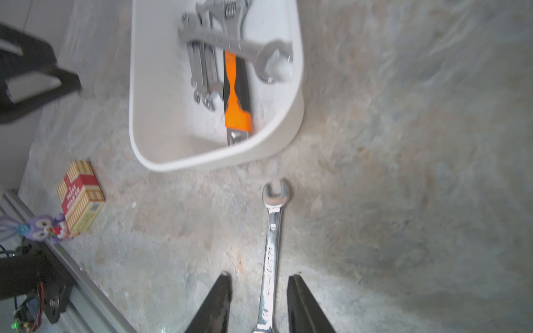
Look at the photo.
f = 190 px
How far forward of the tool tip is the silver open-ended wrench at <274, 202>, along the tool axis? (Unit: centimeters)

8 centimeters ahead.

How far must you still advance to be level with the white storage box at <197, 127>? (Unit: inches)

7 inches along the approach axis.

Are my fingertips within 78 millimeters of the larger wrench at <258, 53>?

no

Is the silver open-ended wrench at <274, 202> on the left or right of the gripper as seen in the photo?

Right!

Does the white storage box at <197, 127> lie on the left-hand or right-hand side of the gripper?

Confirmed: left.

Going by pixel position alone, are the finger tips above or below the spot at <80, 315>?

In the picture, the finger tips are above the spot at <80, 315>.

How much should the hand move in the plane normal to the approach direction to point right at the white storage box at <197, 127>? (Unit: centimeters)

It's 8 centimeters to the left and 3 centimeters up.

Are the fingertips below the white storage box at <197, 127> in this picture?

Yes.

